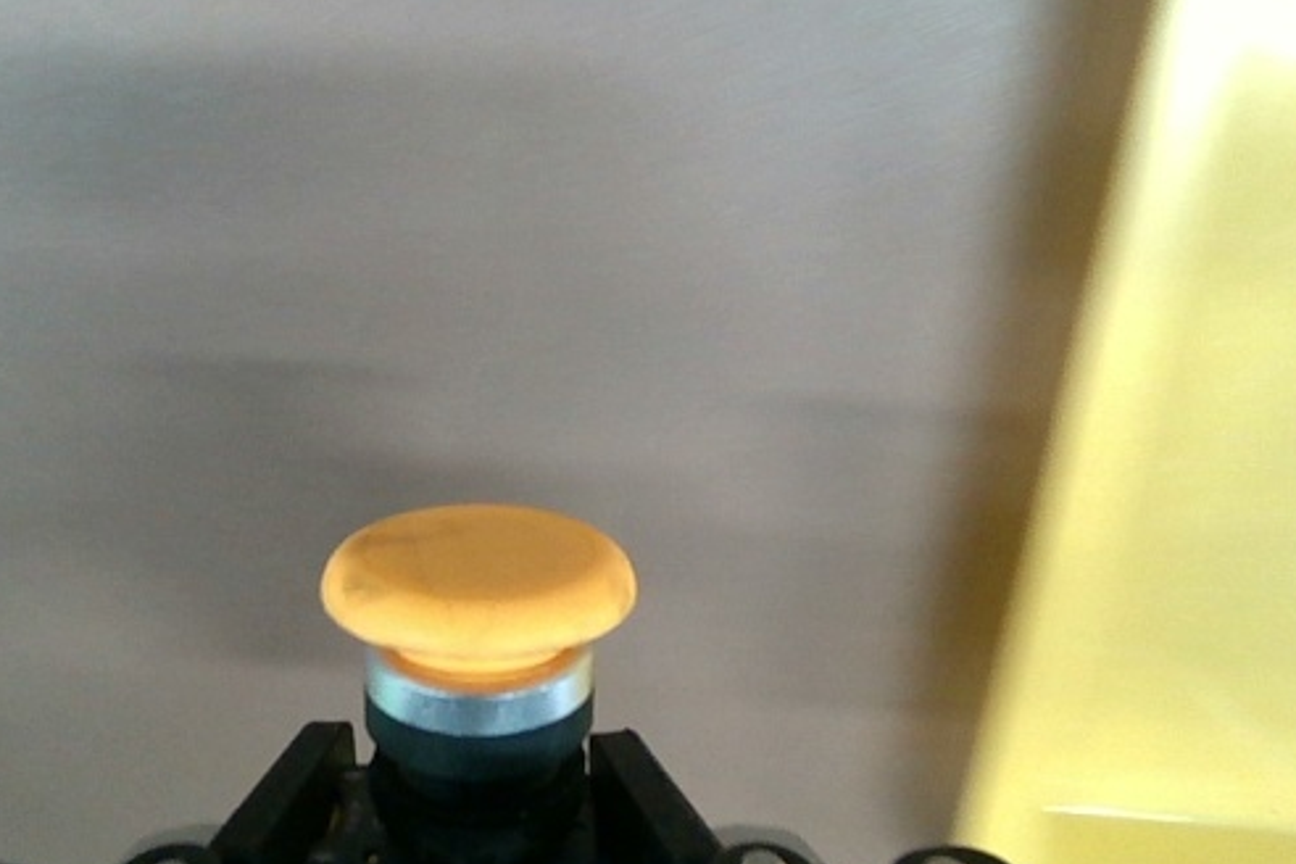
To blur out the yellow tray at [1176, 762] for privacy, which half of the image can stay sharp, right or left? left
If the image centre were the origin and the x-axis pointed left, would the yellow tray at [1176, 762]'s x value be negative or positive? negative
